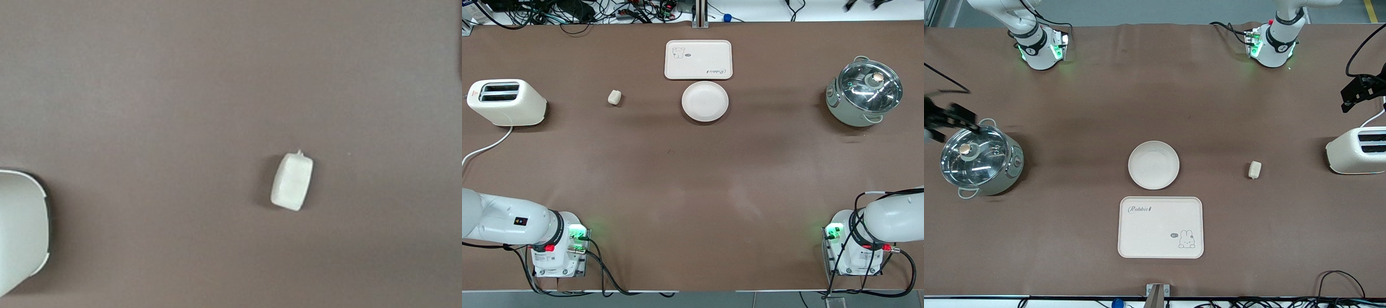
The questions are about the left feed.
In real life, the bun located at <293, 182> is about 2.7 inches long.
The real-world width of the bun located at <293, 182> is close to 1.6 inches.
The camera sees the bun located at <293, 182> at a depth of 23.0 inches.
